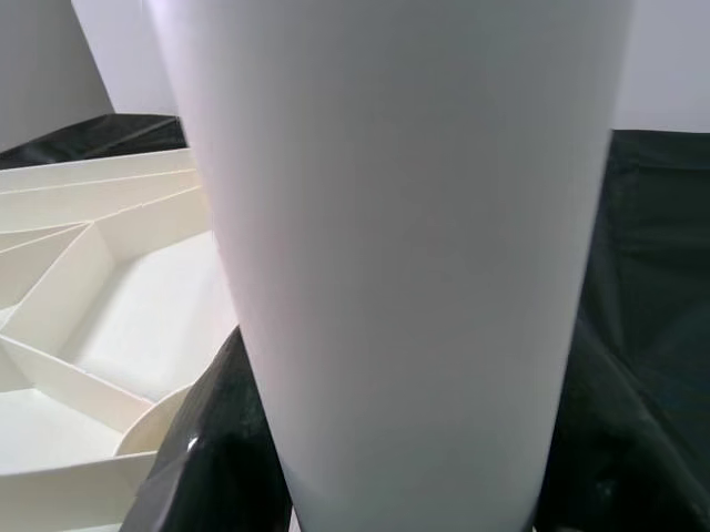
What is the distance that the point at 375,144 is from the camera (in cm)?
4.6

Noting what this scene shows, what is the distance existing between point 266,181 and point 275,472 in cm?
4.0

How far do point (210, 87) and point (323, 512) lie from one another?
5.5cm

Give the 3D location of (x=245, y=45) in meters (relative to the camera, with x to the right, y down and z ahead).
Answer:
(-0.011, -0.021, 0.043)

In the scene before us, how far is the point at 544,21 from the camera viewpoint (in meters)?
0.04

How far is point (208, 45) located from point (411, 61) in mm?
20

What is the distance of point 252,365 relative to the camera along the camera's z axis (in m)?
0.06

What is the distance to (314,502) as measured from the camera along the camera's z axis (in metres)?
0.06

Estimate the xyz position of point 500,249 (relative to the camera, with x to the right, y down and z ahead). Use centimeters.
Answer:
(1.7, -0.1, 5.2)

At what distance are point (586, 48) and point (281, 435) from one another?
0.06 m

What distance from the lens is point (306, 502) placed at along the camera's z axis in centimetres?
6.2

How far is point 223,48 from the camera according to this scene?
0.04 meters

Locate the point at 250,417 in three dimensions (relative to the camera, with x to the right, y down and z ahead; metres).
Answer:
(-0.014, 0.021, 0.060)

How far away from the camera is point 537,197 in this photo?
5.0cm

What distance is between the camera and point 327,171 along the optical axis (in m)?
0.05

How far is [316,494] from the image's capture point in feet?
0.20

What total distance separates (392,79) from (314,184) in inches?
0.52

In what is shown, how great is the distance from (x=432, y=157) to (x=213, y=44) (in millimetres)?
24
